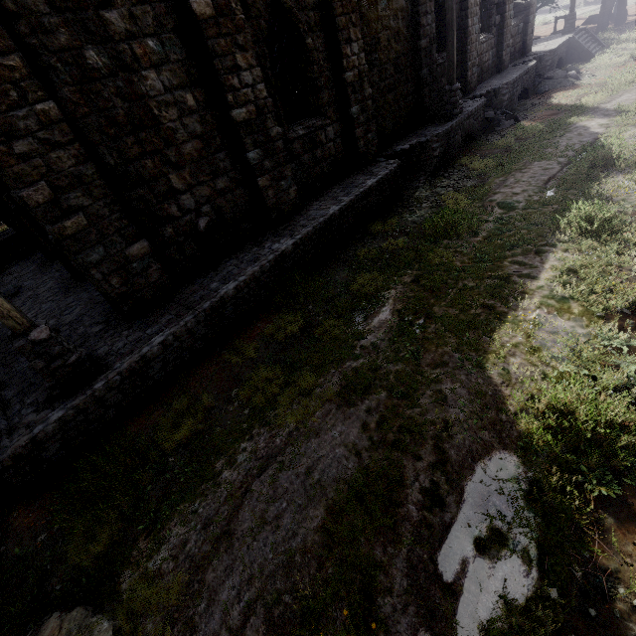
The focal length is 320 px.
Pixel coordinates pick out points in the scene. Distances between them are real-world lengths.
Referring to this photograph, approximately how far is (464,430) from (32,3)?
949 cm

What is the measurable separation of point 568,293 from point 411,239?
4075 millimetres

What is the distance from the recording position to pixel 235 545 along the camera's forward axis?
3809 mm

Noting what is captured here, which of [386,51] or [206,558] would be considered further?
[386,51]

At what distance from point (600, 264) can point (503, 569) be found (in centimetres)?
587

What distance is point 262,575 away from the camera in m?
3.51

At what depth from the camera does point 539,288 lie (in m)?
5.97

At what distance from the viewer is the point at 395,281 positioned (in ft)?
23.7

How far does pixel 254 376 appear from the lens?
5.85m

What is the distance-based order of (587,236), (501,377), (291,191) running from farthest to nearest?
(291,191)
(587,236)
(501,377)

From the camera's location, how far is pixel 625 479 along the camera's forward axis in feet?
11.0

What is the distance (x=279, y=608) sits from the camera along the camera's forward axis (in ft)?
10.7

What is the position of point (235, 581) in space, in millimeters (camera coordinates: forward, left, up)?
(3525, 920, -2925)

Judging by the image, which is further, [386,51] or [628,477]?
[386,51]

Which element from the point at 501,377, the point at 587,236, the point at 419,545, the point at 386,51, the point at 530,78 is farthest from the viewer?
the point at 530,78

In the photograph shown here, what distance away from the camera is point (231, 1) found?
712cm

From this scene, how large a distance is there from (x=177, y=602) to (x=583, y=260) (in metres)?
8.50

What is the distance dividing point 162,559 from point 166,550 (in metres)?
0.12

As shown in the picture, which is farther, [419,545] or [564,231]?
[564,231]

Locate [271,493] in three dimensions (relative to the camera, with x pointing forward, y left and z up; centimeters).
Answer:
(418, 61, -230)

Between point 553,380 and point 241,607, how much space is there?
475 centimetres

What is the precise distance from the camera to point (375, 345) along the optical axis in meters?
5.85

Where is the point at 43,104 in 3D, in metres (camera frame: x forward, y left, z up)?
(5.39, 4.66, 3.62)
